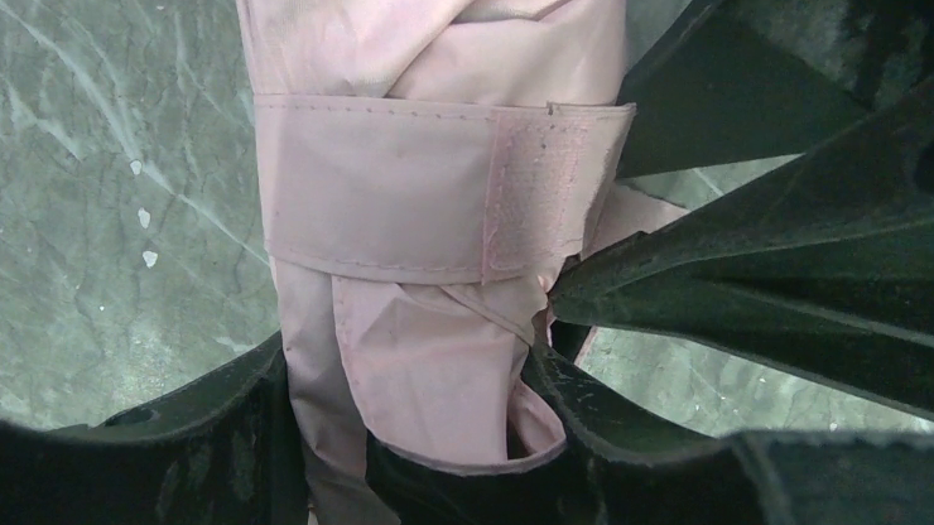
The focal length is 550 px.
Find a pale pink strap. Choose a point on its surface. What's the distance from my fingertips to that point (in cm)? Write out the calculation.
Where the fingertips would meet: at (415, 318), depth: about 14.9 cm
Pale pink strap: at (425, 193), depth: about 8.8 cm
Forward = object depth - fingertip depth = 8.8 - 14.9 = -6.1 cm
Right of the fingertips: about 0.4 cm
Down from the fingertips: about -2.7 cm
Straight-line distance = sqrt(forward^2 + right^2 + down^2) = sqrt((-6.1)^2 + 0.4^2 + (-2.7)^2) = 6.7 cm
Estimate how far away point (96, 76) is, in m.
0.136
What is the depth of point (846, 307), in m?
0.082
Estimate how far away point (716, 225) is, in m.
0.083
